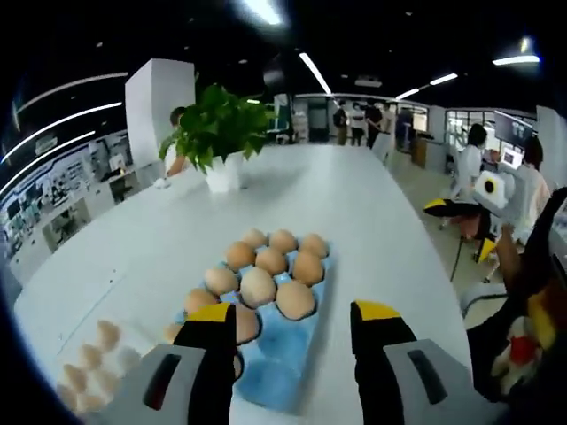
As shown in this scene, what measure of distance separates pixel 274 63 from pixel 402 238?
1790 millimetres

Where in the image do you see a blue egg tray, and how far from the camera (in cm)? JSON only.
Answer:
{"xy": [285, 361], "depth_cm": 13.1}

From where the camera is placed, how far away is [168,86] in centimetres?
210.7

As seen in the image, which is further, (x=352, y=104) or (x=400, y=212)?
(x=352, y=104)

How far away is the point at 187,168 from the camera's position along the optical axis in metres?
1.114

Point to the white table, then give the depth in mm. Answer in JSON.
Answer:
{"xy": [372, 230], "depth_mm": 357}

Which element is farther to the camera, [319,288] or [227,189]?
[227,189]

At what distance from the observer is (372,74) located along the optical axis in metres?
3.958

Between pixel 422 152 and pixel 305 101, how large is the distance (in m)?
4.297

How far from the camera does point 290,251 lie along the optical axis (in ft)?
0.849

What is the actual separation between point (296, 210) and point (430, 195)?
3092mm

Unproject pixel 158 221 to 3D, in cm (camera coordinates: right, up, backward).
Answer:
(-37.6, -1.5, -44.4)

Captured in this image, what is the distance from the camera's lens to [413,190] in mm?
2654

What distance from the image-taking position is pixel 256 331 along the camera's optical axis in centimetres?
15.3

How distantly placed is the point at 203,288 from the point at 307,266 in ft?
0.416

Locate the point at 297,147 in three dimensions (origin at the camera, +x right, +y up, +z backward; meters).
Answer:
(0.064, 0.566, -1.470)

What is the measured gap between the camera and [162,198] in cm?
61.9

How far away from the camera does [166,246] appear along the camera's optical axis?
339mm

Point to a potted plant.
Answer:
[221, 133]

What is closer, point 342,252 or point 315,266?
point 315,266
